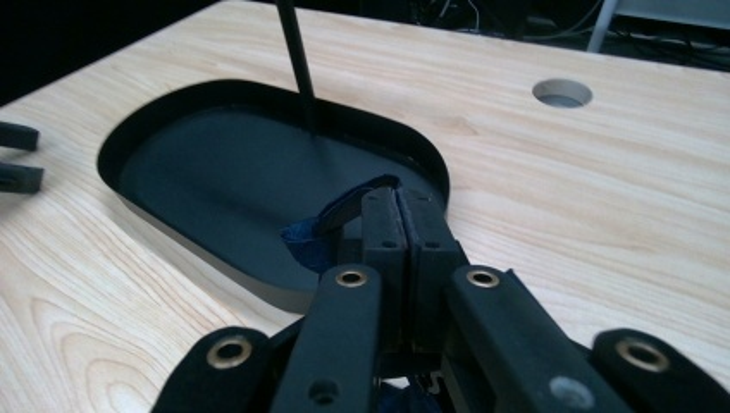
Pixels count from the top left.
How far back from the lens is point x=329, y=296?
Around 2.6 inches.
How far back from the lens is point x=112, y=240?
Around 10.7 inches.
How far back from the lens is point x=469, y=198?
Around 10.2 inches.
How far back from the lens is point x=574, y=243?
Around 8.9 inches.
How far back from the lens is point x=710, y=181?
Around 9.8 inches.
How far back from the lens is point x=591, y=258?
Around 8.6 inches.
